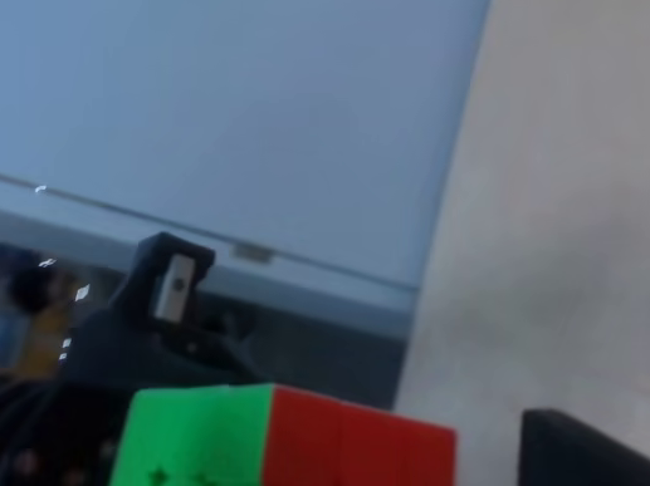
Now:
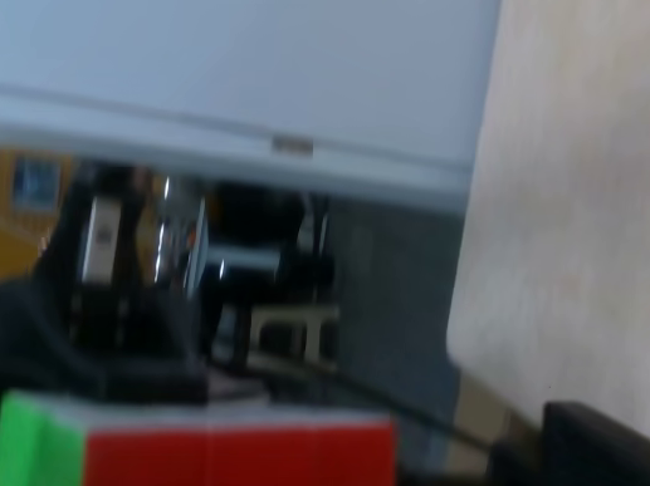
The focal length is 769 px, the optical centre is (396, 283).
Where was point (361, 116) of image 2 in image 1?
[320, 232]
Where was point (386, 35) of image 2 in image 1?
[349, 164]
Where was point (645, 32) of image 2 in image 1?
[587, 183]
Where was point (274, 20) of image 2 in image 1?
[249, 139]
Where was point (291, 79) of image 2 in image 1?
[258, 192]
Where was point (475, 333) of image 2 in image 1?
hidden
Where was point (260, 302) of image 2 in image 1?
hidden
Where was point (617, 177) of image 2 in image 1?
[559, 305]
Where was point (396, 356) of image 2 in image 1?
hidden
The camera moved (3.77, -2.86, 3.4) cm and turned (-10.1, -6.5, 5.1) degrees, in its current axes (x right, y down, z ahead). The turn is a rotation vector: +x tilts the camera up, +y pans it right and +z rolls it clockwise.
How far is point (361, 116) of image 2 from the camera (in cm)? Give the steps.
In image 1: (320, 232)
Lens distortion: small
With the camera's turn undone = (320, 232) rotated by (10.1, 6.5, -5.1) degrees = (396, 97)
Shift in x = 396 − 361 = 35 px
Pixels from centre = 396 − 396 = 0 px
Depth = (focal length × move right − pixels from centre × move ahead) ÷ shift = (769 × 3.77 − 0 × 3.4) ÷ 35 = (2899.13 − 0) ÷ 35 = 2899.13 ÷ 35 = 82.8 cm
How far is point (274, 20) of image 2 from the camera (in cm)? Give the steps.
In image 1: (249, 139)
Lens distortion: small
With the camera's turn undone = (249, 139) rotated by (10.1, 6.5, -5.1) degrees = (314, 7)
Shift in x = 314 − 274 = 40 px
Pixels from centre = 314 − 396 = -82 px
Depth = (focal length × move right − pixels from centre × move ahead) ÷ shift = (769 × 3.77 − (-82) × 3.4) ÷ 40 = (2899.13 − (-278.8)) ÷ 40 = 3177.93 ÷ 40 = 79.4 cm
